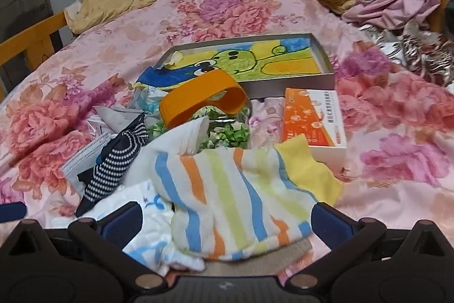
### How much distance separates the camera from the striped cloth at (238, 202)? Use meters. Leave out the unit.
0.221

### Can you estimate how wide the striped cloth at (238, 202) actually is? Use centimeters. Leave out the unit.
13.0

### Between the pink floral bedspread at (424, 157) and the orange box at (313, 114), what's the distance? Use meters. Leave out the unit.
0.153

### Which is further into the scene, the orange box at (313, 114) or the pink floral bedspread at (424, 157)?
orange box

